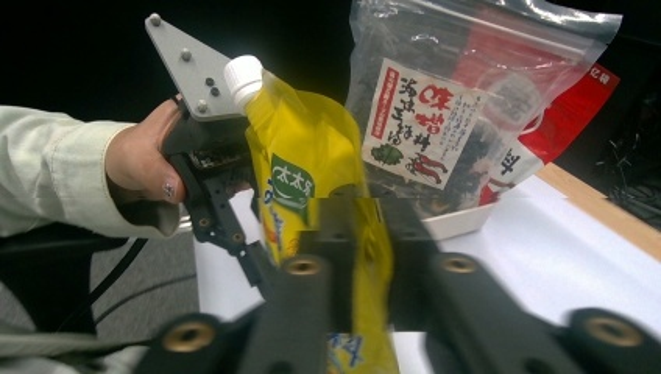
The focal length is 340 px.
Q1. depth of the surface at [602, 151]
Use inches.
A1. 57.5 in

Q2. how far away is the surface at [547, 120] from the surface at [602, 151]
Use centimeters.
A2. 148.8 cm

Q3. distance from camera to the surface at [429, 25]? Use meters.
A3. 0.274 m

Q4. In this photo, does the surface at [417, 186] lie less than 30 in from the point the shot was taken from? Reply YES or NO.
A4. YES

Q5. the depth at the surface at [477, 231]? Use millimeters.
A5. 417 mm

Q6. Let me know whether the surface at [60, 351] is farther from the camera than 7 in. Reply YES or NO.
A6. YES

